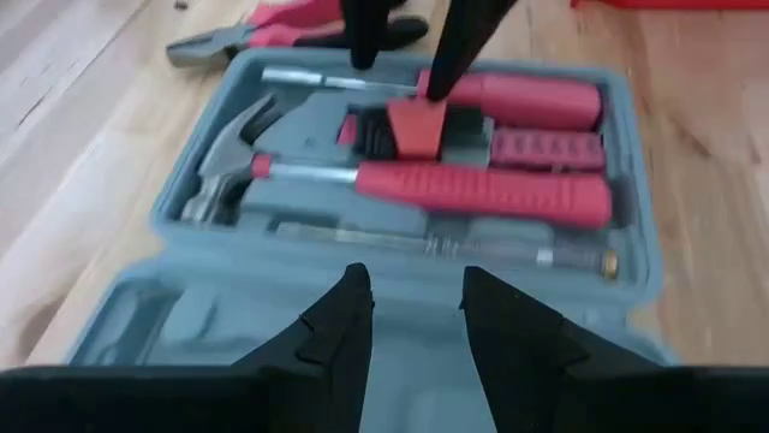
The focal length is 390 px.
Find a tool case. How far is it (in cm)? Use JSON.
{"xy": [207, 300], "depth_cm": 16.6}
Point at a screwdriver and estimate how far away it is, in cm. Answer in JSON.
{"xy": [541, 102], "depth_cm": 18.6}
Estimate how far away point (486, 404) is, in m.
0.14
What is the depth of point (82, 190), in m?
0.21
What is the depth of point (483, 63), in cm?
21.1
